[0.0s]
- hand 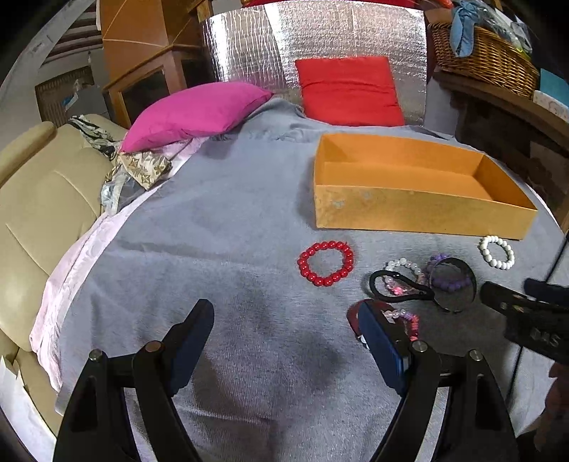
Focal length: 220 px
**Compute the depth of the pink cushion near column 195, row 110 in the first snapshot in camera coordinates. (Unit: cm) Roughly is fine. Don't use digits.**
forty centimetres

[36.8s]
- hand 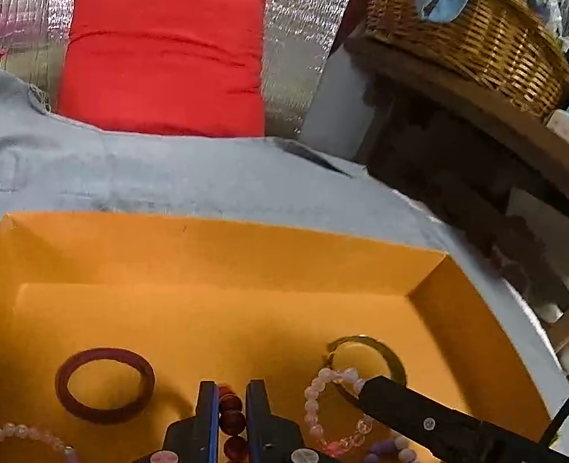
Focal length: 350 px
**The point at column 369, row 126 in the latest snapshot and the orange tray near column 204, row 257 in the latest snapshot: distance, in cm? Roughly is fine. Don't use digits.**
ninety-three centimetres

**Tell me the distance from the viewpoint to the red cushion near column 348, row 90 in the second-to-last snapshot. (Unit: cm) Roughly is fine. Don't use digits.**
sixty-six centimetres

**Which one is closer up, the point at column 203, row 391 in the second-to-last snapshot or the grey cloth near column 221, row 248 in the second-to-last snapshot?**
the point at column 203, row 391 in the second-to-last snapshot

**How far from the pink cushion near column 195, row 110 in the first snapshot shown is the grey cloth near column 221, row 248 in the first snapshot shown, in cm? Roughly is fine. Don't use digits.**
thirty-six centimetres

